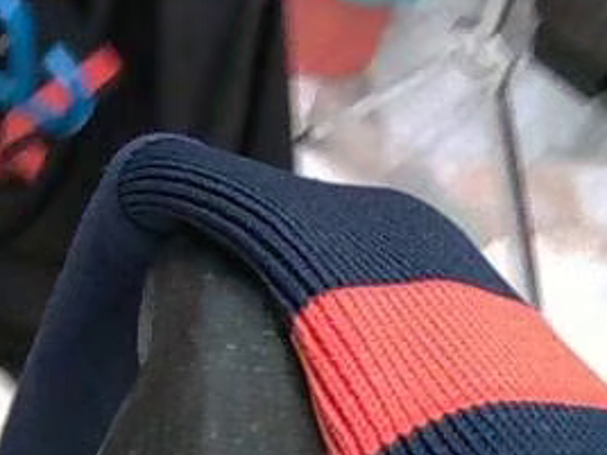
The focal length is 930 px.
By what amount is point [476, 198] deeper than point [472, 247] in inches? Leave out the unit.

46.2

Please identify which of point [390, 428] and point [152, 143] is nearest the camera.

point [390, 428]

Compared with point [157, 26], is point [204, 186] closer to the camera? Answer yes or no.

yes

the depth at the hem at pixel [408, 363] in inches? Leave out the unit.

2.5

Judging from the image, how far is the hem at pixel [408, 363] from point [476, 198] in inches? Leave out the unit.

47.8

